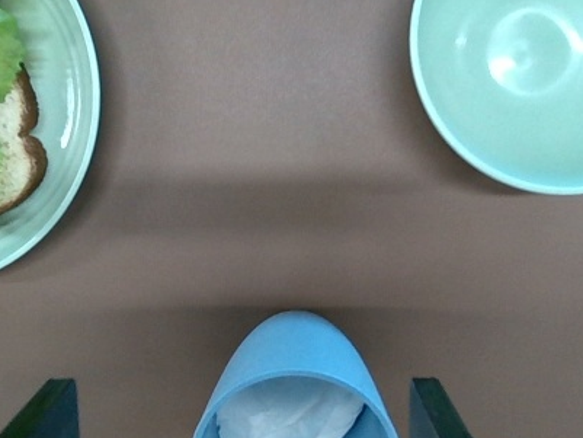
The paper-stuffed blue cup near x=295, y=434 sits 28.2 centimetres from the camera.
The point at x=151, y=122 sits 29.5 centimetres from the camera.
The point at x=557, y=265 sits 30.5 centimetres from the camera.
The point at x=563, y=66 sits 27.7 centimetres from the camera.
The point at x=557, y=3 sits 26.9 centimetres from the camera.
